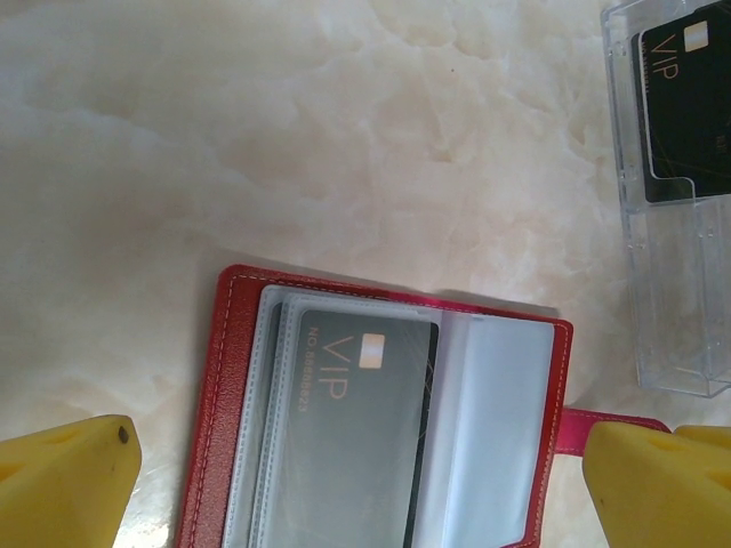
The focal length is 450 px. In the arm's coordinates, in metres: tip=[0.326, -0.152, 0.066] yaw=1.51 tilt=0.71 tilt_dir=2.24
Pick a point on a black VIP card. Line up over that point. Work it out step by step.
Black VIP card: pixel (681, 57)
Where the gripper would land: (275, 391)
Error right in the picture ≈ 0.192 m
Error up in the picture ≈ 0.138 m
Picture right, in the arm's axes = (cos(yaw), sin(yaw)) = (cos(1.51), sin(1.51)) = (0.061, 0.998)
Picture up, in the arm's axes = (-sin(yaw), cos(yaw)) = (-0.998, 0.061)
Move = error right × picture right + error up × picture up = 0.192 × (0.061, 0.998) + 0.138 × (-0.998, 0.061) = (-0.126, 0.200) m
New position = tip + move = (0.326, -0.152) + (-0.126, 0.200) = (0.200, 0.048) m
Distance to move = √((-0.126)² + 0.200²) = 0.236 m
Already lined up (within 0.02 m)? 0.236 ≥ 0.02, so no
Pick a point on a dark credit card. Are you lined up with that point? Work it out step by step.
Dark credit card: pixel (361, 385)
Where the gripper would land: (275, 391)
Error right in the picture ≈ 0.027 m
Error up in the picture ≈ -0.001 m
Picture right, in the arm's axes = (cos(yaw), sin(yaw)) = (cos(1.51), sin(1.51)) = (0.061, 0.998)
Picture up, in the arm's axes = (-sin(yaw), cos(yaw)) = (-0.998, 0.061)
Move = error right × picture right + error up × picture up = 0.027 × (0.061, 0.998) + (-0.001) × (-0.998, 0.061) = (0.003, 0.027) m
New position = tip + move = (0.326, -0.152) + (0.003, 0.027) = (0.329, -0.125) m
Distance to move = √(0.003² + 0.027²) = 0.027 m
Lined up (within 0.02 m)? 0.027 ≥ 0.02, so no
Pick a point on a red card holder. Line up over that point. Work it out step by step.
Red card holder: pixel (242, 284)
Where the gripper would land: (275, 391)
Error right in the picture ≈ -0.009 m
Error up in the picture ≈ 0.032 m
Picture right, in the arm's axes = (cos(yaw), sin(yaw)) = (cos(1.51), sin(1.51)) = (0.061, 0.998)
Picture up, in the arm's axes = (-sin(yaw), cos(yaw)) = (-0.998, 0.061)
Move = error right × picture right + error up × picture up = -0.009 × (0.061, 0.998) + 0.032 × (-0.998, 0.061) = (-0.032, -0.007) m
New position = tip + move = (0.326, -0.152) + (-0.032, -0.007) = (0.294, -0.159) m
Distance to move = √((-0.032)² + (-0.007)²) = 0.033 m
Already lined up (within 0.02 m)? 0.033 ≥ 0.02, so no
